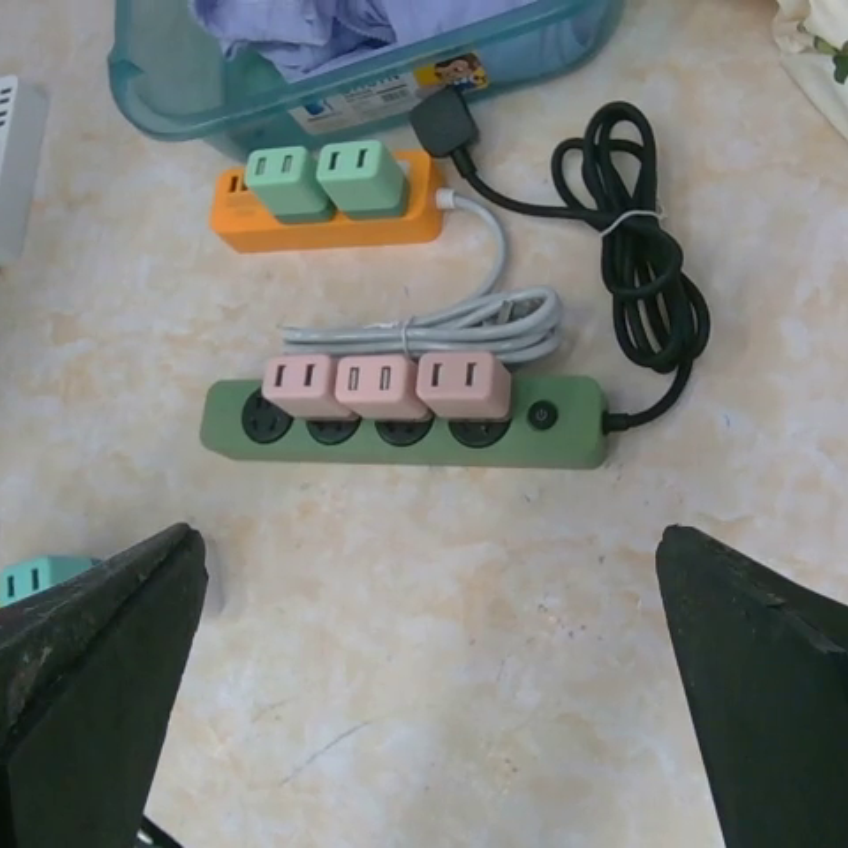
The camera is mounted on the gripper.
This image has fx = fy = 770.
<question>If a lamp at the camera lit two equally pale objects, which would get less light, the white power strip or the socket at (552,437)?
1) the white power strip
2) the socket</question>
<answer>1</answer>
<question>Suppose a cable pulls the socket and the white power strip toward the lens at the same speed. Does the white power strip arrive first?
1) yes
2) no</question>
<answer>2</answer>
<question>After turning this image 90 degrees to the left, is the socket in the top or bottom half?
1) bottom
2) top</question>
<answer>2</answer>
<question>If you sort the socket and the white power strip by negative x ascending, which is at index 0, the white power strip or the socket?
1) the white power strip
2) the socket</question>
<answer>2</answer>
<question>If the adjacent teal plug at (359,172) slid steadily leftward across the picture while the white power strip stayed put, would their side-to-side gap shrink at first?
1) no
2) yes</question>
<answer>2</answer>
